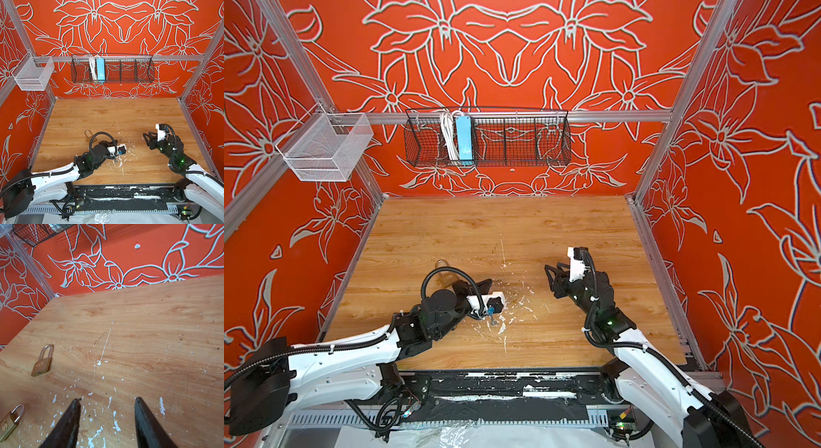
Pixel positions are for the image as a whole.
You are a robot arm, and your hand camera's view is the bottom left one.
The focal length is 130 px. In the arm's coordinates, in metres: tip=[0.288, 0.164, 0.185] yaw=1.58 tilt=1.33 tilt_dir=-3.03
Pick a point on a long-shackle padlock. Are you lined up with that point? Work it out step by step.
Long-shackle padlock: pixel (42, 363)
Where the gripper would land, going straight down: (146, 444)
Gap right in the picture ≈ -0.288 m
Gap up in the picture ≈ 0.209 m
Picture right, in the arm's axes = (cos(yaw), sin(yaw)) = (cos(1.58), sin(1.58)) = (-0.009, 1.000)
Picture up, in the arm's axes = (-sin(yaw), cos(yaw)) = (-1.000, -0.009)
Move = gap right × picture right + gap up × picture up = -0.288 × (-0.009, 1.000) + 0.209 × (-1.000, -0.009) = (-0.206, -0.290) m
Goal = tip + move = (0.288, 0.164) + (-0.206, -0.290) = (0.082, -0.126) m
Length of the move = √((-0.206)² + (-0.290)²) = 0.356 m
Lined up (within 0.02 m)? 0.356 ≥ 0.02, so no
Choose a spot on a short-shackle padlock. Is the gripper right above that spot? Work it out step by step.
Short-shackle padlock: pixel (9, 424)
Where the gripper would land, going straight down: (146, 444)
Gap right in the picture ≈ -0.316 m
Gap up in the picture ≈ 0.053 m
Picture right, in the arm's axes = (cos(yaw), sin(yaw)) = (cos(1.58), sin(1.58)) = (-0.009, 1.000)
Picture up, in the arm's axes = (-sin(yaw), cos(yaw)) = (-1.000, -0.009)
Move = gap right × picture right + gap up × picture up = -0.316 × (-0.009, 1.000) + 0.053 × (-1.000, -0.009) = (-0.050, -0.316) m
Goal = tip + move = (0.288, 0.164) + (-0.050, -0.316) = (0.238, -0.152) m
Length of the move = √((-0.050)² + (-0.316)²) = 0.320 m
Lined up (within 0.02 m)? 0.320 ≥ 0.02, so no
